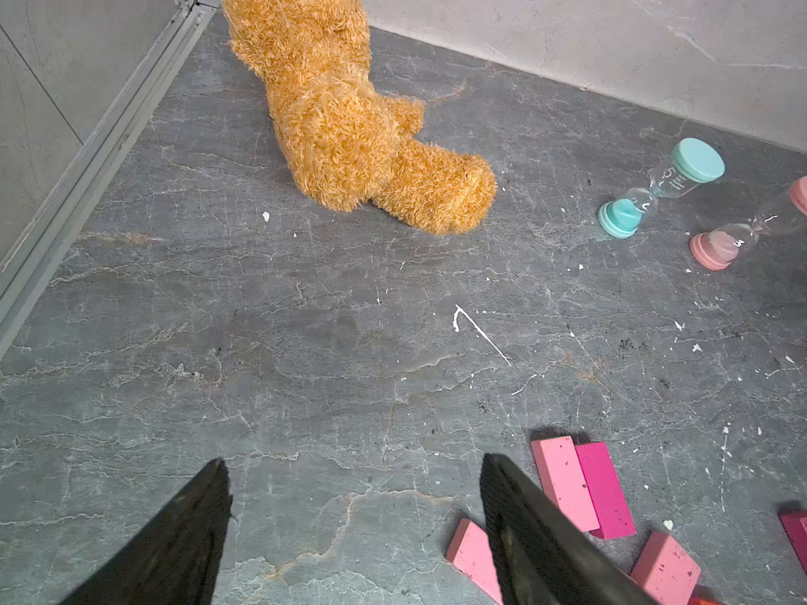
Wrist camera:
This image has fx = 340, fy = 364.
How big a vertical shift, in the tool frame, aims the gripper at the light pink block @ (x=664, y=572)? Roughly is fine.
Down 19 cm.

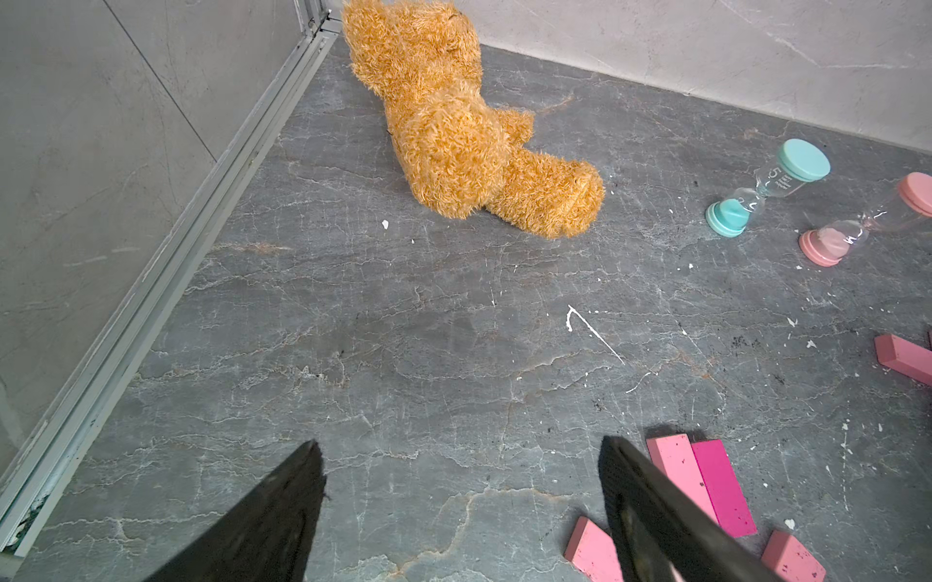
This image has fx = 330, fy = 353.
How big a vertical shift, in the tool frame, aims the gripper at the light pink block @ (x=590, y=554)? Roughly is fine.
Down 17 cm.

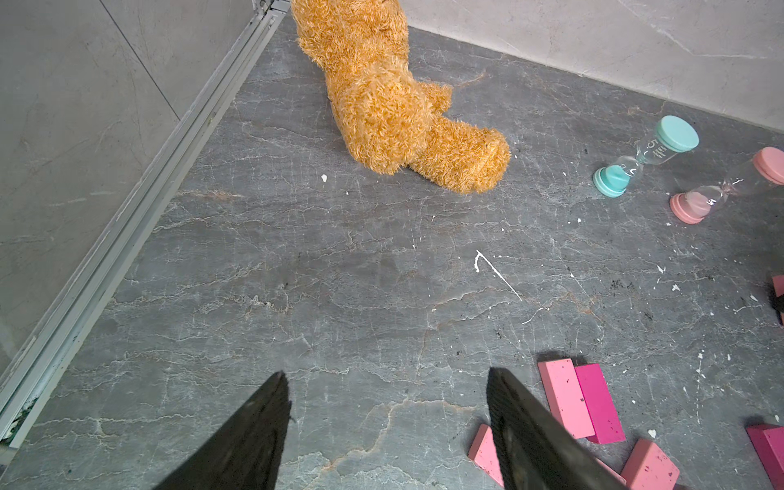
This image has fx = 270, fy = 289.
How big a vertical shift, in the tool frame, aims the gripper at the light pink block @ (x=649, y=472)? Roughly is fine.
Down 19 cm.

